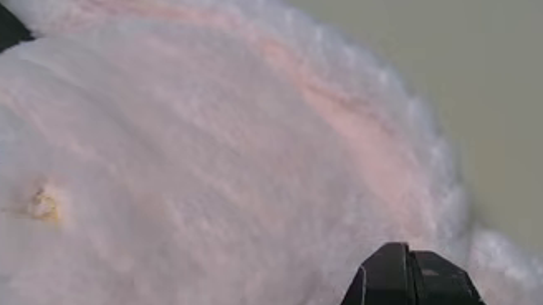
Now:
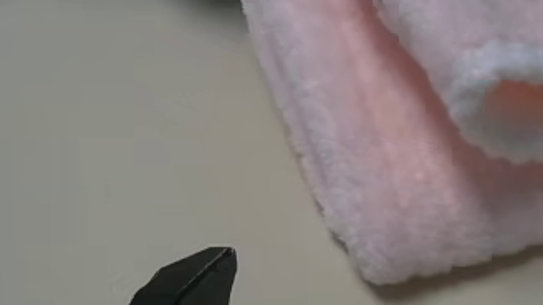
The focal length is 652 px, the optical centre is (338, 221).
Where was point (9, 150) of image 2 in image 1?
out of view
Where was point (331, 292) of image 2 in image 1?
out of view
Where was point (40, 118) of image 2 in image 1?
out of view
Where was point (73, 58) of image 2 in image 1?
out of view
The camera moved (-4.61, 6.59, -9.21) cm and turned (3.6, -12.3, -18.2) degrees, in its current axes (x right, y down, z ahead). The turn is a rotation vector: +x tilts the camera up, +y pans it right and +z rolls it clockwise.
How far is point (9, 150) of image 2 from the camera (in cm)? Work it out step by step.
In image 1: out of view, so can't triangulate
Estimated depth ≈ 21.1 cm
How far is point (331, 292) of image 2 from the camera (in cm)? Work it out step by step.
In image 1: out of view, so can't triangulate
Estimated depth ≈ 18.0 cm
